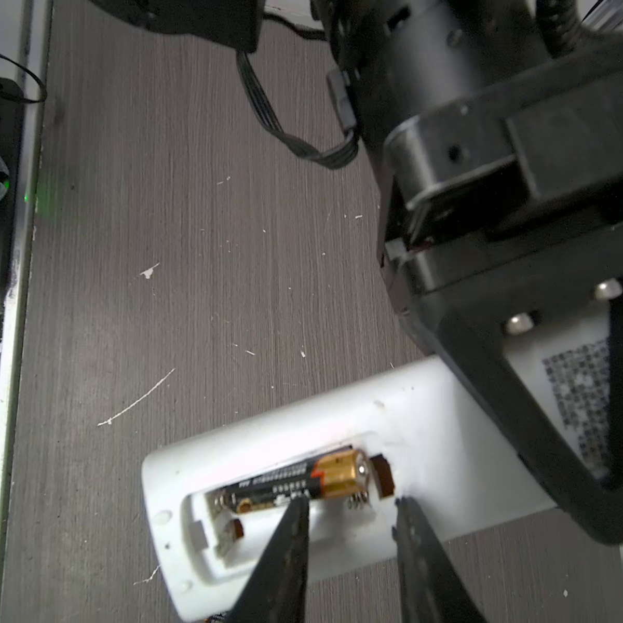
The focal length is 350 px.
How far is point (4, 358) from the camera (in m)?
0.316
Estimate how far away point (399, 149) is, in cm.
6.3
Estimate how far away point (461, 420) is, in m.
0.099
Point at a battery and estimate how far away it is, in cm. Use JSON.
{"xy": [331, 474], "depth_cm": 9.6}
